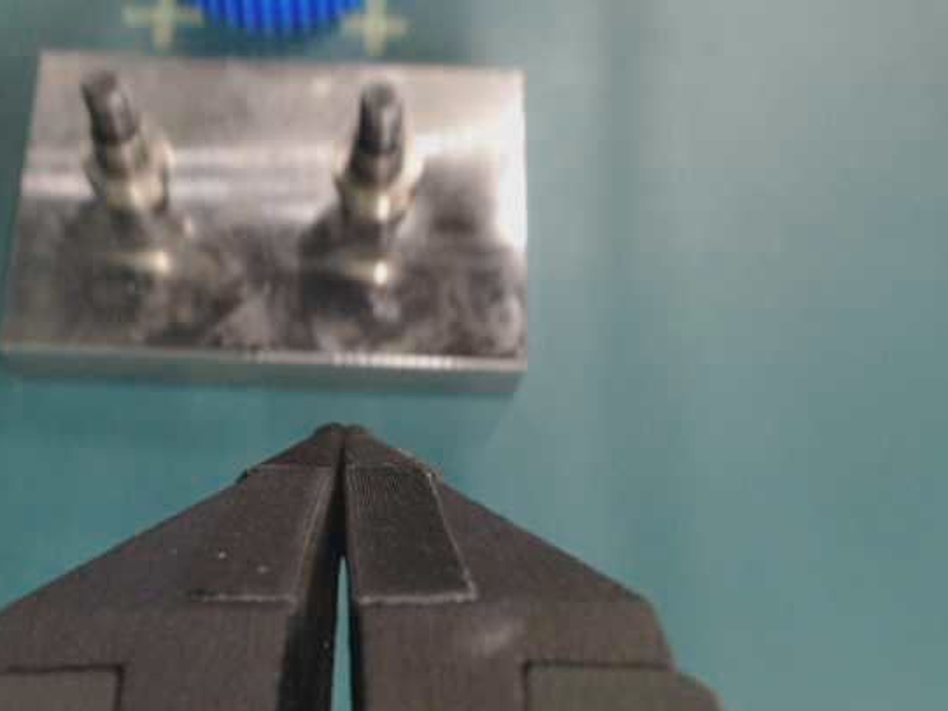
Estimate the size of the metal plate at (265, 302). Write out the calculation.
Real span ≈ 14.6 cm
Edges: (19, 211), (523, 230)
Apparent span = sqrt((523 - 19)^2 + (230 - 211)^2) = 504 px
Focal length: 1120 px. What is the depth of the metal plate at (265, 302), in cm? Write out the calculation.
Depth = focal length * real span / apparent span = 1120 * 14.6 / 504 = 32.4 cm
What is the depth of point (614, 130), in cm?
36.1
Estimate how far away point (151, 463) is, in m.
0.318
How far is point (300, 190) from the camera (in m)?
0.327
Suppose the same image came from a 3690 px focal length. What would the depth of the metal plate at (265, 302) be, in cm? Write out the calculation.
Depth = focal length * real span / apparent span = 3690 * 14.6 / 504 = 106.9 cm
